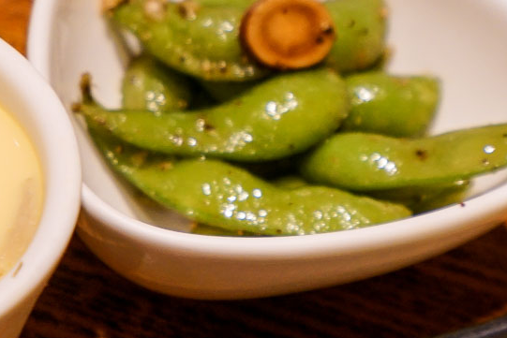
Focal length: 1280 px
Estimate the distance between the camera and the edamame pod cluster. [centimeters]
about 24.1 centimetres
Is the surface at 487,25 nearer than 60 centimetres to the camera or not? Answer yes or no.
yes
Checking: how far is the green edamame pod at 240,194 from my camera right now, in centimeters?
about 23.4 centimetres
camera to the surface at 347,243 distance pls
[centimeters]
about 21.3 centimetres
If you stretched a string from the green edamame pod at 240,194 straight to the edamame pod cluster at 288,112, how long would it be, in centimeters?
about 1.9 centimetres
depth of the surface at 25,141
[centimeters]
about 20.1 centimetres
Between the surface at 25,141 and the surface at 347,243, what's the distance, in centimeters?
about 5.7 centimetres
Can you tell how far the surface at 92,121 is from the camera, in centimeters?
about 23.9 centimetres
